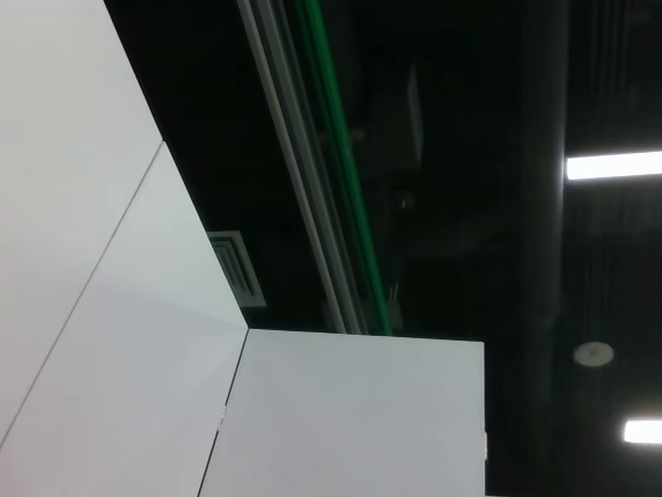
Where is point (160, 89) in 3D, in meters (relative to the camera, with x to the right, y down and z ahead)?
(-0.686, -0.639, 2.830)

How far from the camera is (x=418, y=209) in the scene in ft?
10.70

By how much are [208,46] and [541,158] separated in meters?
1.42

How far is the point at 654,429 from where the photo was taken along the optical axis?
3.66 meters

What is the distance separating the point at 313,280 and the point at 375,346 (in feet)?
8.00

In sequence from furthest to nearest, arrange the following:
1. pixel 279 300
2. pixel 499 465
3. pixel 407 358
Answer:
pixel 499 465
pixel 279 300
pixel 407 358

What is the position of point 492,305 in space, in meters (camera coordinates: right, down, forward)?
(0.834, 0.294, 3.679)

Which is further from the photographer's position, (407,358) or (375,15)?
(375,15)

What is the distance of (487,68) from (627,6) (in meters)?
0.51

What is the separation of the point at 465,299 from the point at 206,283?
110.72 inches

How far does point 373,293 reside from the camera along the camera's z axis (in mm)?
3492

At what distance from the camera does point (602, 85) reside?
273.4cm

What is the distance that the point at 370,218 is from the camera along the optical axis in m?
3.34

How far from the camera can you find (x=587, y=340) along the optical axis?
3.80 metres

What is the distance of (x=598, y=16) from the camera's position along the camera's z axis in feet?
8.34

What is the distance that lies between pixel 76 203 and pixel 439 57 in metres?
2.24

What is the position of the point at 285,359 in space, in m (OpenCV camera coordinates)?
(-0.071, 0.172, 1.086)

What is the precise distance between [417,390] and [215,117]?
2.08 meters

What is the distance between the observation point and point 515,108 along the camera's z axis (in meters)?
2.84

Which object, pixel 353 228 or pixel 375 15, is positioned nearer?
pixel 375 15

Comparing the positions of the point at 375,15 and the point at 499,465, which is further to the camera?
the point at 499,465

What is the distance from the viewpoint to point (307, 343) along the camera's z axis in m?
1.11

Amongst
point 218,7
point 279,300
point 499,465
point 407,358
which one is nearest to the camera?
point 407,358
